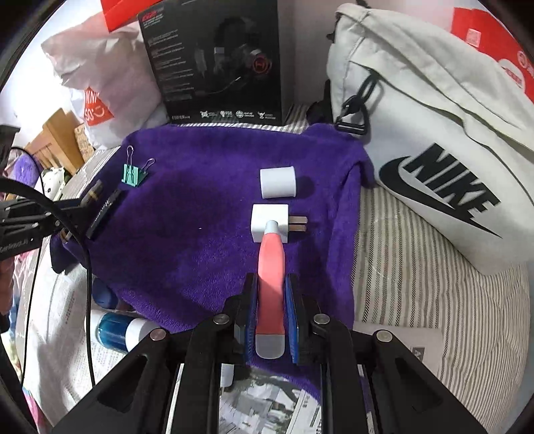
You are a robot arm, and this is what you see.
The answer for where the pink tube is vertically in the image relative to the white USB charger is down.
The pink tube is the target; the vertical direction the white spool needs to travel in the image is down.
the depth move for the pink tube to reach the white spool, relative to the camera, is farther
